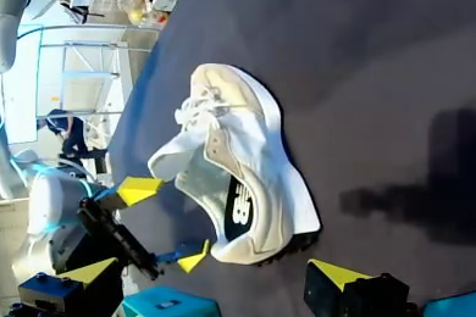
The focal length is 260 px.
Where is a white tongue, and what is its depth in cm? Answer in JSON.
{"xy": [171, 160], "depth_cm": 27.0}
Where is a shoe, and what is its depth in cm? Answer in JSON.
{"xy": [225, 160], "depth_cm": 26.1}
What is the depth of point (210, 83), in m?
0.329
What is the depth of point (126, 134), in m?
0.885
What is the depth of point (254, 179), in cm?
25.9
